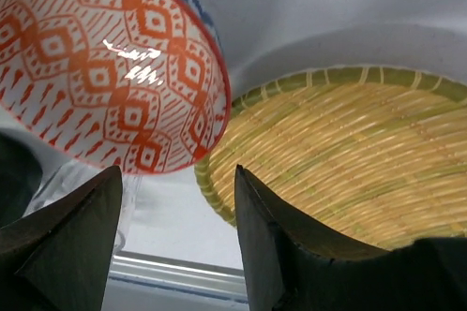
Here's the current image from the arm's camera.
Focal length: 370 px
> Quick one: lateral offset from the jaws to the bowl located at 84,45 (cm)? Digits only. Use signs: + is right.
-4.9
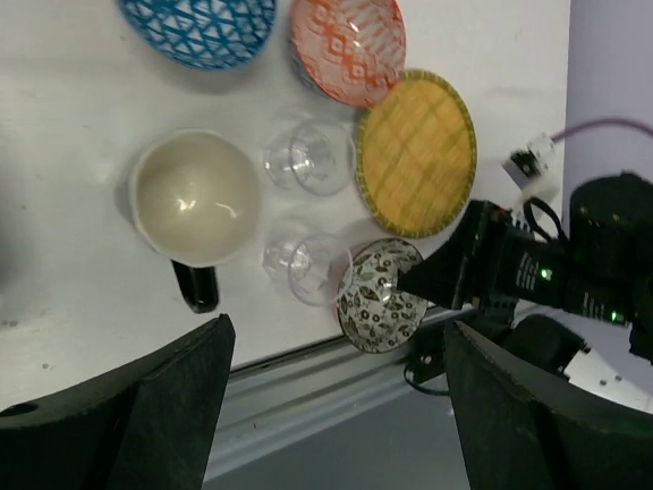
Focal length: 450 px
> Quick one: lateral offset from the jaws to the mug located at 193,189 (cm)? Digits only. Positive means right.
-10.0
